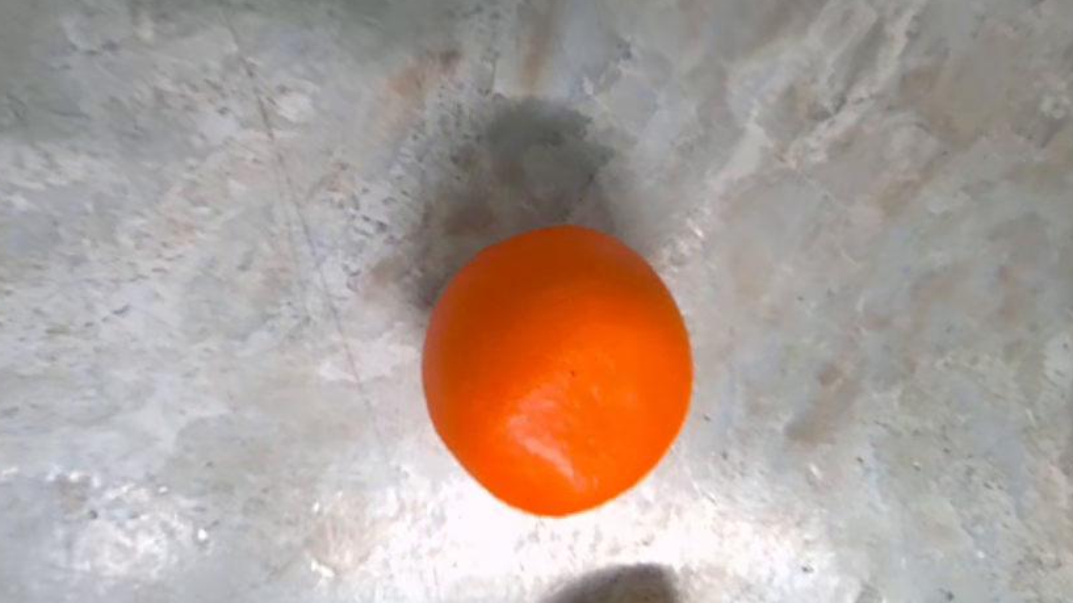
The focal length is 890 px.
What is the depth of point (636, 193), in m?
0.16
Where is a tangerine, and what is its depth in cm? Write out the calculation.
Pixel: (558, 361)
Endpoints: (469, 261), (647, 474)
Size in the image = √((647 − 469)² + (474 − 261)²) = 278 px
Real size ≈ 4.2 cm
Depth = focal length × real size / size in the image = 890 × 4.2 / 278 = 13.4 cm
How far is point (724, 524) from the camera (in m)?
0.18
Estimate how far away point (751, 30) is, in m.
0.15
